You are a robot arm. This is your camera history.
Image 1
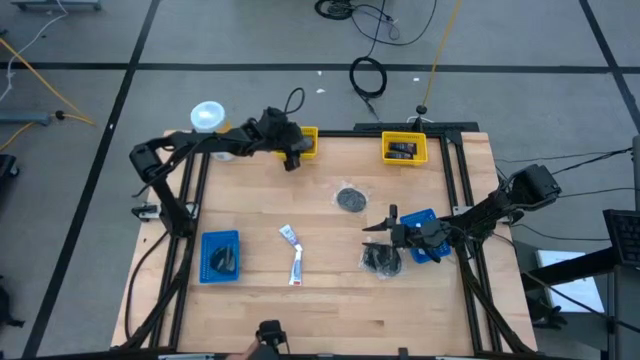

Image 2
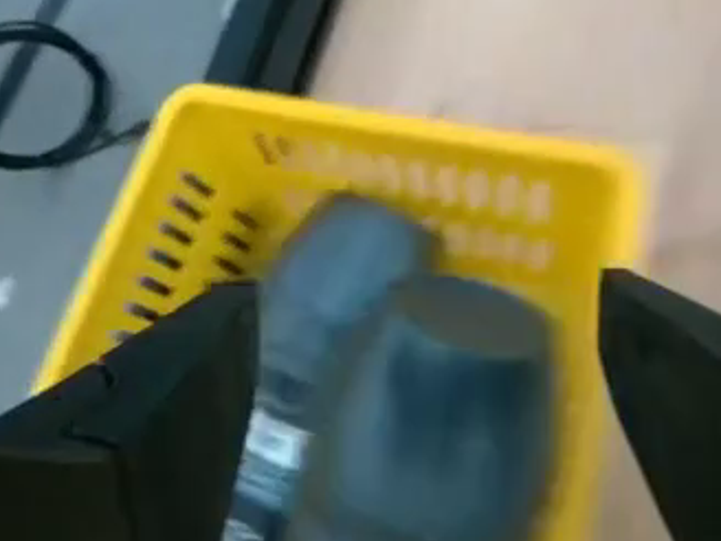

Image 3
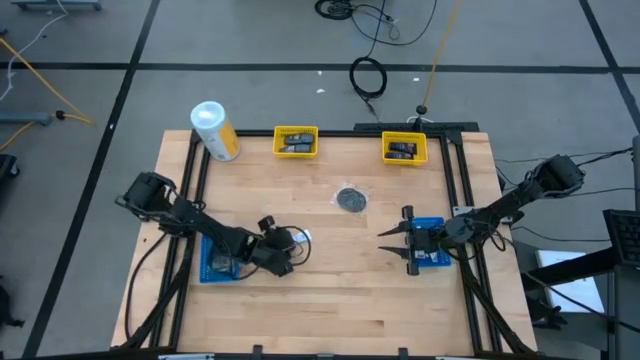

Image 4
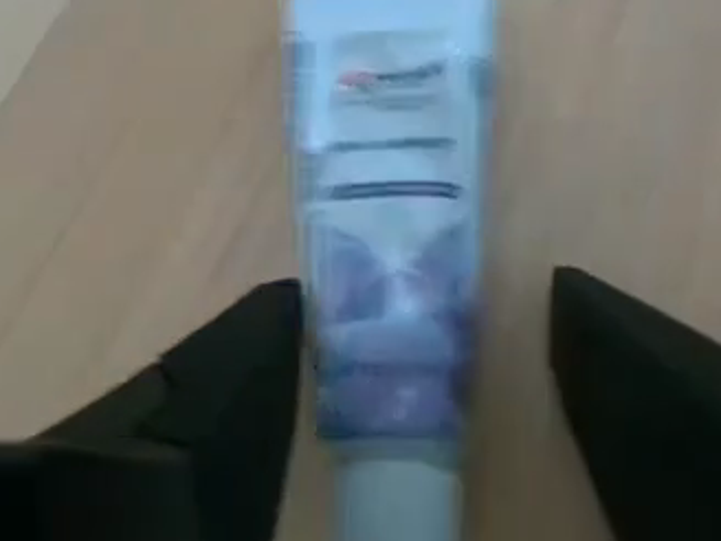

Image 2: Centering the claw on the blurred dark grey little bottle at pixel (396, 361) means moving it 0.1 inches to the left and 0.7 inches down.
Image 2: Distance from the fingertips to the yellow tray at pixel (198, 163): 3.3 inches.
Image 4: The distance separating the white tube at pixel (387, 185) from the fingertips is 0.9 inches.
